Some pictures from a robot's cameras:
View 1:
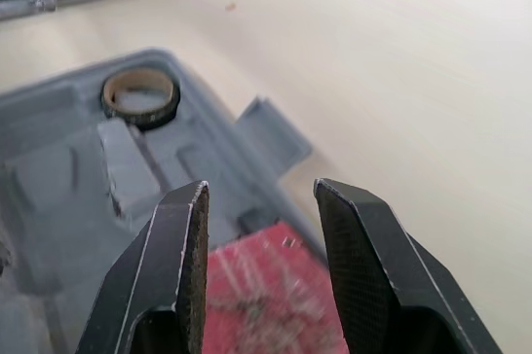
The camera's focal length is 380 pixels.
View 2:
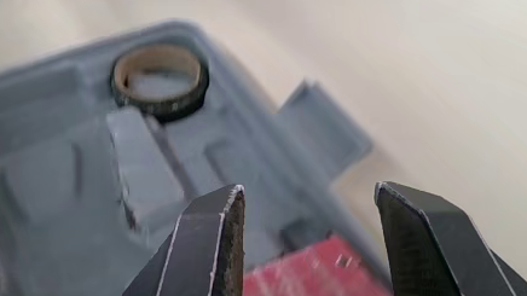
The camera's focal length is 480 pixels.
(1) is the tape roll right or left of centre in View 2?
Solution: left
